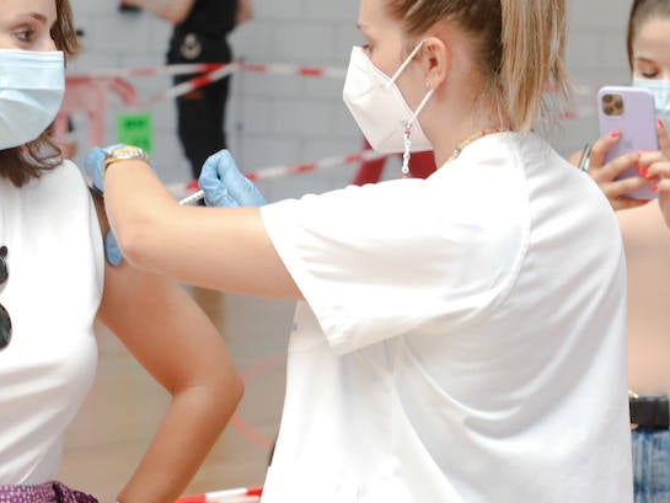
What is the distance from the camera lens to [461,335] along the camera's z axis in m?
2.05

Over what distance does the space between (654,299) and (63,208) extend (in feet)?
3.33

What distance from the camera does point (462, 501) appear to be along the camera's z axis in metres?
2.08

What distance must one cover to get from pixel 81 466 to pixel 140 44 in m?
7.81

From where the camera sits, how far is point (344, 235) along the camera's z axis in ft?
6.62

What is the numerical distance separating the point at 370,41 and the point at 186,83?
11777 mm

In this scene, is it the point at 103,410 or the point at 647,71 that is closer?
the point at 647,71

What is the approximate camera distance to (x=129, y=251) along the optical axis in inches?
82.8

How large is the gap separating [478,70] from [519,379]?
0.30 m

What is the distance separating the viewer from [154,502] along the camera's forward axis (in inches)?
98.6

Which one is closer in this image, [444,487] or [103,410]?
[444,487]

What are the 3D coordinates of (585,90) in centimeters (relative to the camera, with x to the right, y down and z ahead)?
(146, -94, 1334)

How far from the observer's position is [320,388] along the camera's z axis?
2090 millimetres

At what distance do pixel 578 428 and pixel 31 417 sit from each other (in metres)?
0.56

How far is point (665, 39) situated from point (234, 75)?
11.4m

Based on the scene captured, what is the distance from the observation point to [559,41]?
2.16 metres

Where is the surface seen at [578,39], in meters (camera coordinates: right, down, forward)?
(1.43, -1.25, 13.52)

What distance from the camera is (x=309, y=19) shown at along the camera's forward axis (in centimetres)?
1436

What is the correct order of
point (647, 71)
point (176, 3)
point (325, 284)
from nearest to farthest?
point (325, 284), point (647, 71), point (176, 3)

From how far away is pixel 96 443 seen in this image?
25.7 ft

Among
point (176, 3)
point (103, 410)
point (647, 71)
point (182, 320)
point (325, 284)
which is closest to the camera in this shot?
point (325, 284)

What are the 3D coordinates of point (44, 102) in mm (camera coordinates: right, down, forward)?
(-298, -153, 2316)
